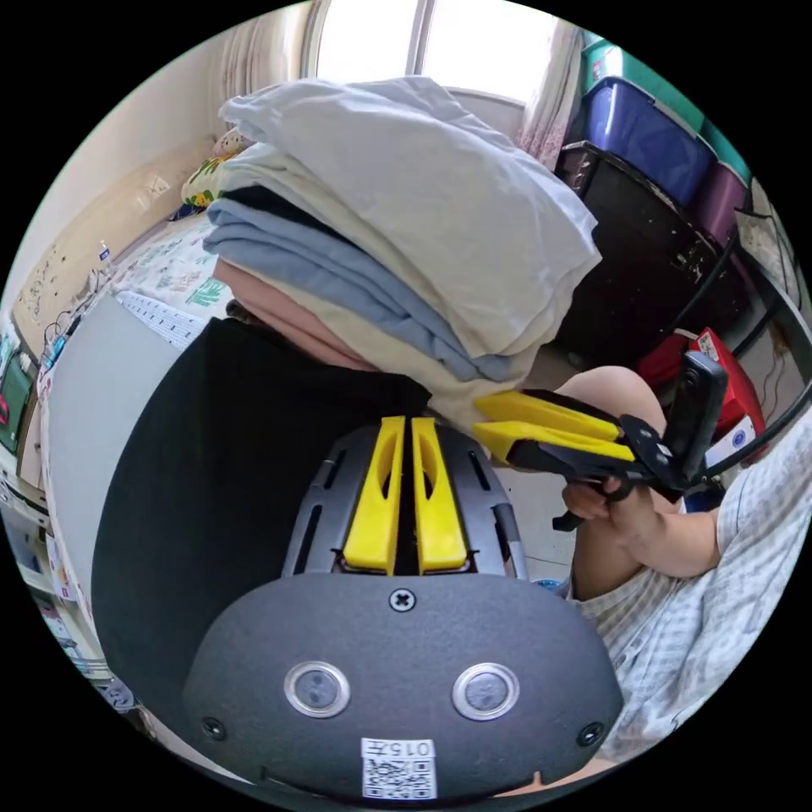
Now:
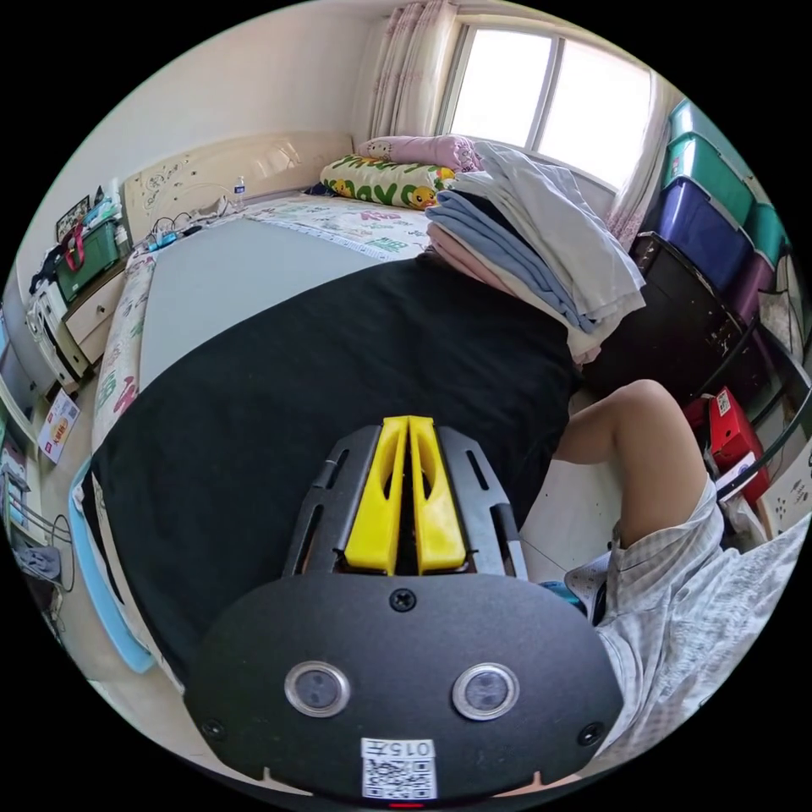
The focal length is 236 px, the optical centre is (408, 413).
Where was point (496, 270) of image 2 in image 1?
[311, 304]
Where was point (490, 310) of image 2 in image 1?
[290, 429]
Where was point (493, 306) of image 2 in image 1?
[299, 410]
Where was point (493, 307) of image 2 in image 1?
[299, 413]
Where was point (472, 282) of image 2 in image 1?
[274, 353]
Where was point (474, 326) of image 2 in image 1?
[261, 495]
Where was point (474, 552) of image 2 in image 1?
on the gripper
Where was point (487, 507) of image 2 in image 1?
on the gripper
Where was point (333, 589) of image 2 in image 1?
on the gripper
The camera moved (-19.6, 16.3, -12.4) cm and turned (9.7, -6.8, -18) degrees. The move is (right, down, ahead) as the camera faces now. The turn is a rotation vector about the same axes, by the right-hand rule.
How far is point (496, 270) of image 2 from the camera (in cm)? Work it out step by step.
Same point in image 1: (311, 304)
Lens distortion: too large to triangulate
Estimated depth ~ 36.3 cm
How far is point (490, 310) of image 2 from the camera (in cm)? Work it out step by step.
Same point in image 1: (290, 429)
Lens distortion: too large to triangulate
Estimated depth ~ 31.0 cm
